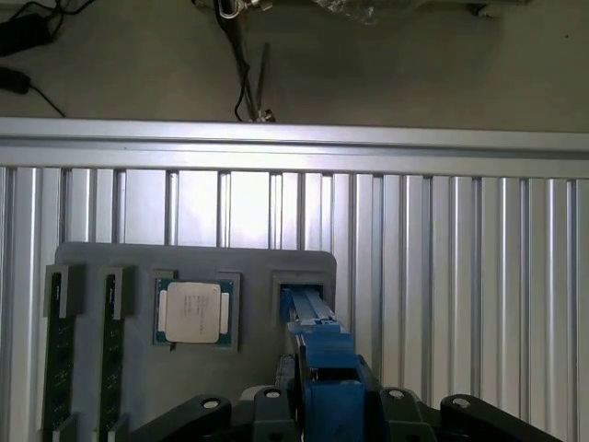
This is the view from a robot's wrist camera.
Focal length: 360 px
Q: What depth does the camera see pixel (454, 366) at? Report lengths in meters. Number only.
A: 0.280
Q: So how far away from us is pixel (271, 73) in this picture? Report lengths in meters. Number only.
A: 1.115
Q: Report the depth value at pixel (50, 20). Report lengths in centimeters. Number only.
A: 107.2
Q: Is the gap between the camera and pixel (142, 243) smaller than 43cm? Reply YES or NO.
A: YES
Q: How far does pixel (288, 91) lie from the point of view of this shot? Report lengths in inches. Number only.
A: 43.9
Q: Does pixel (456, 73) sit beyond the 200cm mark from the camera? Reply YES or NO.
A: NO
